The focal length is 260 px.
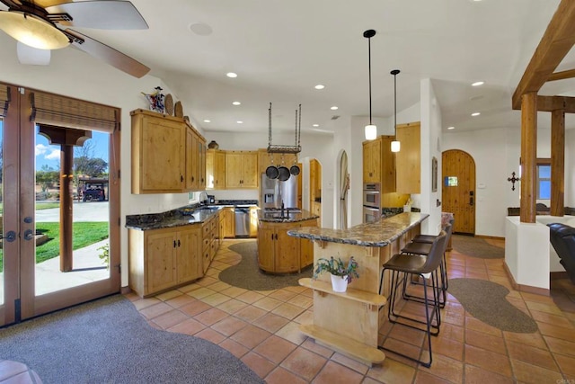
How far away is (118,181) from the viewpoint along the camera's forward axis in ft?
10.5

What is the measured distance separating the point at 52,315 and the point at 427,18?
15.2ft

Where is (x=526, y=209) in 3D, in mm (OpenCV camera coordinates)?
(3216, 230, 3479)

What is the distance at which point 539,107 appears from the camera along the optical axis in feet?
12.5

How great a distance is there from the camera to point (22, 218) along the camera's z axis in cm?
251

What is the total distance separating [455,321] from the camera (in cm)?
259

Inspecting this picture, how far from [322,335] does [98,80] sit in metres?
3.61

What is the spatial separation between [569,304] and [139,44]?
18.2 feet

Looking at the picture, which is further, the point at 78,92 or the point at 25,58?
the point at 78,92

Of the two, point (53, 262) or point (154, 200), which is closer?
point (53, 262)

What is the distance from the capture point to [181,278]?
3389 millimetres

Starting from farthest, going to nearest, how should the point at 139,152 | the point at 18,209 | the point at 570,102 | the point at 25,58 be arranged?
the point at 570,102 → the point at 139,152 → the point at 18,209 → the point at 25,58

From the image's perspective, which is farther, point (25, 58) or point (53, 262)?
point (53, 262)

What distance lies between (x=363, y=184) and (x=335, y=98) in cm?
190

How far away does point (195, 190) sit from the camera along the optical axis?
13.4 feet

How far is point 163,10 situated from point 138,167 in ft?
5.68

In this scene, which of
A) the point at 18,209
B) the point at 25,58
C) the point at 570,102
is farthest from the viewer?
the point at 570,102

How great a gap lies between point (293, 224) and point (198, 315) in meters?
1.74

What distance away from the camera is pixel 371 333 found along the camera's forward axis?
2039mm

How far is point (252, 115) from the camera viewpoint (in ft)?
18.1

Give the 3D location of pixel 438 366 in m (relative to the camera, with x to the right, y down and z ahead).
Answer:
(1.13, 1.31, 1.93)

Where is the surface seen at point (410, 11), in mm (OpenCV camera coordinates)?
(1056, -1555, 2221)

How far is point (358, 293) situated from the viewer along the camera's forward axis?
2.03m
